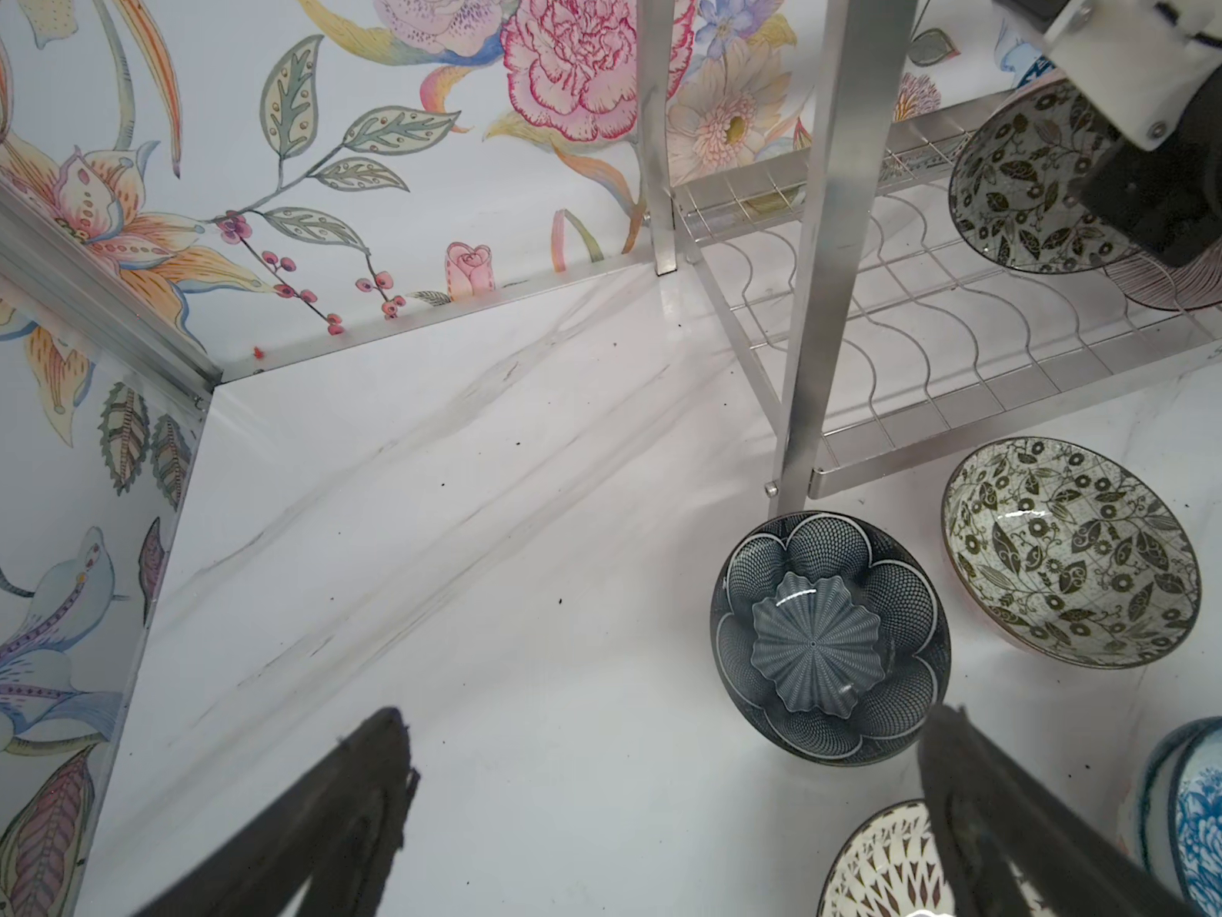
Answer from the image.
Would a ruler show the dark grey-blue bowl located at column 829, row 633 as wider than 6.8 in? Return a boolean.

false

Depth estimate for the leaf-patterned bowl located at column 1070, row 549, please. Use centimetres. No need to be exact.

roughly 31 cm

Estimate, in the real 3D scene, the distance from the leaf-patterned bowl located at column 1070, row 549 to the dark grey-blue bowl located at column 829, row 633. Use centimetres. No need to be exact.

roughly 15 cm

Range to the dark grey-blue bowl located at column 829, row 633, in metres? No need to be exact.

roughly 0.30 m

